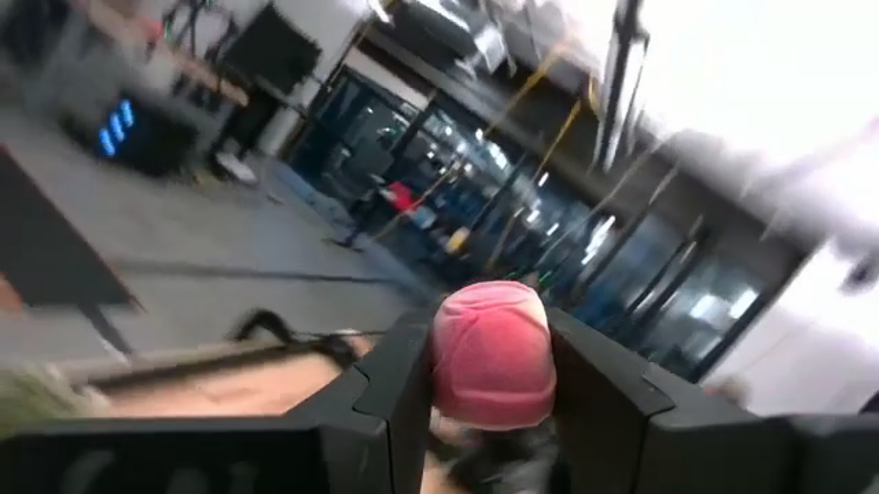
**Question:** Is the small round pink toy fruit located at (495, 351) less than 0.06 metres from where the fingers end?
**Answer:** yes

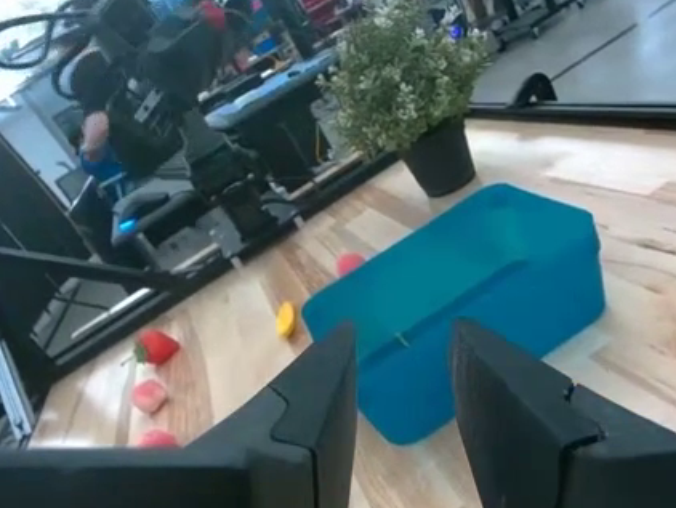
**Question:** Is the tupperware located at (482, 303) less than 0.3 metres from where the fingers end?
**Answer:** yes

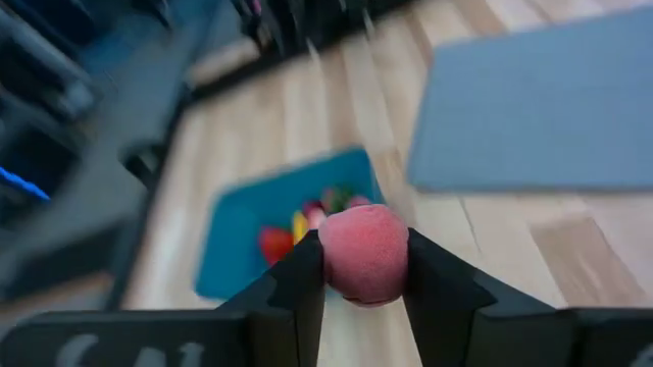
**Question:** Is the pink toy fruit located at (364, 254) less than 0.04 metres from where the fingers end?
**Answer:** yes

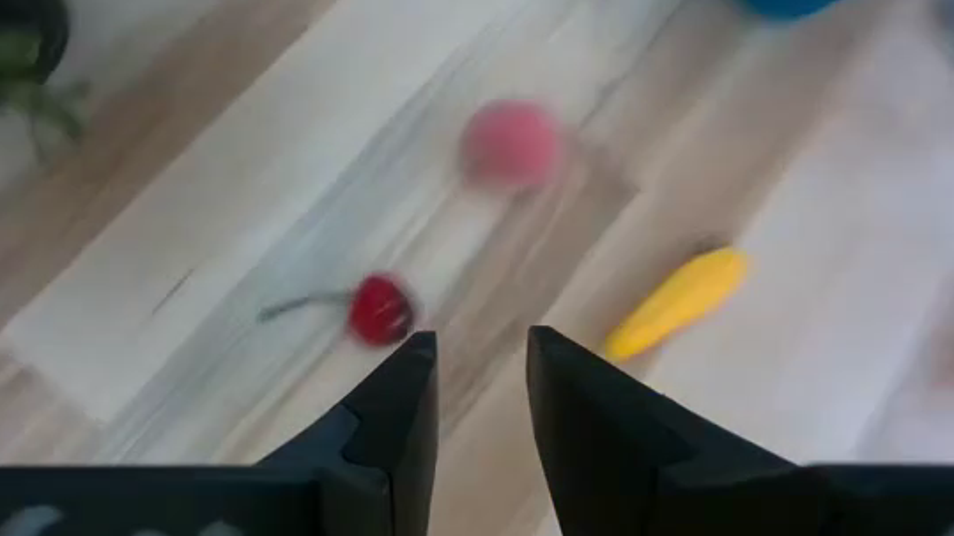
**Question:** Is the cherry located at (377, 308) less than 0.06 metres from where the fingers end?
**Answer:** no

